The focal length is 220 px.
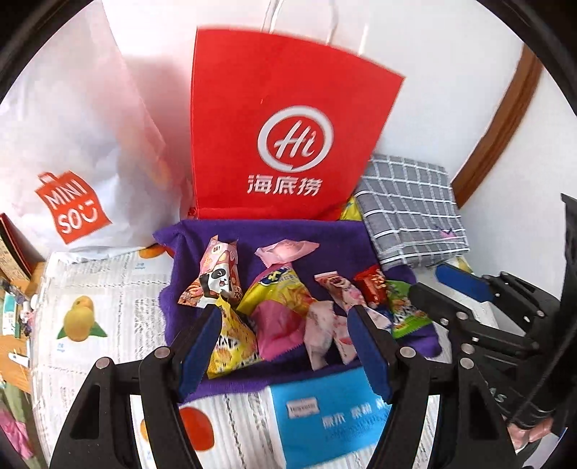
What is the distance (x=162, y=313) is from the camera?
0.746 ft

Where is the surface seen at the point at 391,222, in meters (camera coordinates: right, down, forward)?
(0.175, -0.046, 0.331)

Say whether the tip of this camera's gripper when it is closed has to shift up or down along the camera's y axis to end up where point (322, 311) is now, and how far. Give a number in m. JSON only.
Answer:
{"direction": "down", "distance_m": 0.025}

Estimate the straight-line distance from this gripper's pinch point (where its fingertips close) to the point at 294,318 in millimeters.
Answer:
93

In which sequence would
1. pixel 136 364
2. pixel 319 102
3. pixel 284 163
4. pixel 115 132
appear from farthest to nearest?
pixel 284 163, pixel 319 102, pixel 115 132, pixel 136 364

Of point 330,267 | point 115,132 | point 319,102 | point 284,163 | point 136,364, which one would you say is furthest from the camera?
point 330,267

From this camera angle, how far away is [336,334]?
239 mm

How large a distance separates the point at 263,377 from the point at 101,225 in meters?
0.243

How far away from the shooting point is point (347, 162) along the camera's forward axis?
0.262 metres

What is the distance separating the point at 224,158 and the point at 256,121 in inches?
2.19

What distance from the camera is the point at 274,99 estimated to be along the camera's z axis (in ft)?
0.579

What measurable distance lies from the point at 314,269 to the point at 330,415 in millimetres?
199

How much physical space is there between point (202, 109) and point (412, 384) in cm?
24.3

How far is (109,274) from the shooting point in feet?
0.770

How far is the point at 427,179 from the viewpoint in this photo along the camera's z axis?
42.2 cm

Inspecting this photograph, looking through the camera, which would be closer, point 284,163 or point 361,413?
point 361,413

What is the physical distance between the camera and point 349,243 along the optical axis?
1.129 ft

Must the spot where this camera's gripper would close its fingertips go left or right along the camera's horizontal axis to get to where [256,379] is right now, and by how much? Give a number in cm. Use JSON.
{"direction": "left", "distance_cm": 2.6}

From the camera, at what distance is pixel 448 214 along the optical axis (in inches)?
16.90

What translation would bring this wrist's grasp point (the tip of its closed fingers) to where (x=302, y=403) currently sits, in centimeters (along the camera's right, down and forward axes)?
(1.5, 9.3, 2.4)

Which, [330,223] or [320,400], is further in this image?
[330,223]

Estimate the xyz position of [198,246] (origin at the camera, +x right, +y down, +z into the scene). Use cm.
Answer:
(-11.2, -0.6, 27.5)

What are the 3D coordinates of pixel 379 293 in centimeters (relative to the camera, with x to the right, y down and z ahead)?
(13.1, 5.9, 28.2)

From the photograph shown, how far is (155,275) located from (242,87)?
0.241 metres

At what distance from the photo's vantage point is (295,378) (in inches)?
7.10

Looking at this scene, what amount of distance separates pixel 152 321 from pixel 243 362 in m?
0.123

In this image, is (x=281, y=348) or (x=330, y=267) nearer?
(x=281, y=348)
